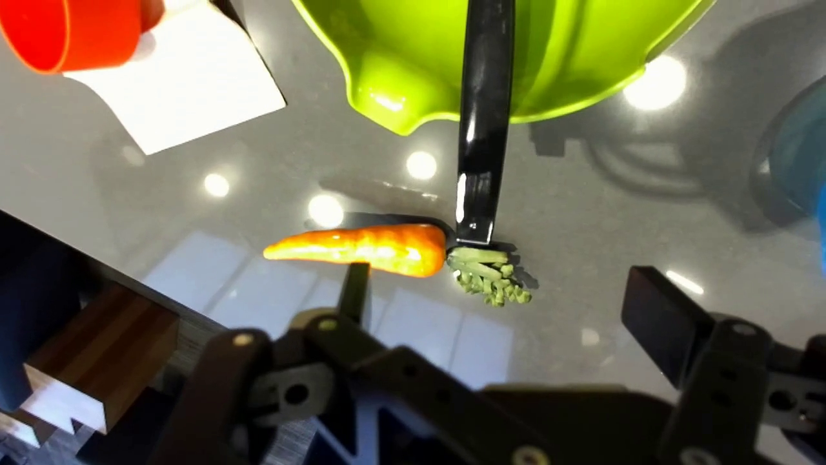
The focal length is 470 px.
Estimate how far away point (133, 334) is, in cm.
230.5
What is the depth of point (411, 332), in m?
0.47
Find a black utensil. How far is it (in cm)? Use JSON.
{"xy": [483, 149], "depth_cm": 19.9}
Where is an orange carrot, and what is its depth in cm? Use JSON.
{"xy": [400, 251], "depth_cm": 34.8}
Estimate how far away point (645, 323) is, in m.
0.15
